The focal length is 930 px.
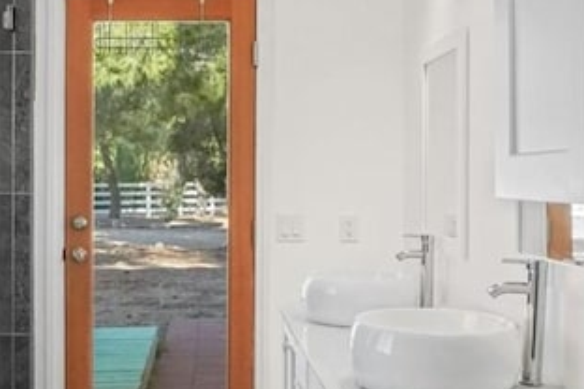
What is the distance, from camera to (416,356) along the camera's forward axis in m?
1.88

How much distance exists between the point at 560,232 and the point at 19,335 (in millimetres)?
2232

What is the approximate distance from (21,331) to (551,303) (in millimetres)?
2182

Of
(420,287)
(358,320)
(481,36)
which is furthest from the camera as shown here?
(420,287)

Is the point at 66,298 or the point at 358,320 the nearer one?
the point at 358,320

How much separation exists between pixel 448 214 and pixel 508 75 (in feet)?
5.13

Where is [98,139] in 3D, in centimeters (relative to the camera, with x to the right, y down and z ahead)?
(-77, -22, 365)

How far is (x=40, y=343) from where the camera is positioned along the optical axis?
11.9ft

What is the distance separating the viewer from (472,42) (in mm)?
2734

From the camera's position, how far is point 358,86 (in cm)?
370

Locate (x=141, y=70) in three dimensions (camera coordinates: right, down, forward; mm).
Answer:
(-596, -493, 3648)

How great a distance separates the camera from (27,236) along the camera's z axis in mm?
3578

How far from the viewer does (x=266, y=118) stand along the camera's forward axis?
3.65m

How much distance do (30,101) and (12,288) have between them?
0.73m

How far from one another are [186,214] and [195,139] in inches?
11.8

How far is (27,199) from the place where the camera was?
3.57 metres

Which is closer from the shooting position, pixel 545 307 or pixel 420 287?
pixel 545 307

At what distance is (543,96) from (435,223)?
6.13ft

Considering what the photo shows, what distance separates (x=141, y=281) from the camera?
369 cm

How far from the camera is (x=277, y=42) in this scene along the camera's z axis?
3.66 metres

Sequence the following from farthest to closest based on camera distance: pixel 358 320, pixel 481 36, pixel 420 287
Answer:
1. pixel 420 287
2. pixel 481 36
3. pixel 358 320

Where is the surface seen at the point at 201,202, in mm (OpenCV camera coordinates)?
(-363, 33, 3705)

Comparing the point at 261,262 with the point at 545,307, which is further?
the point at 261,262
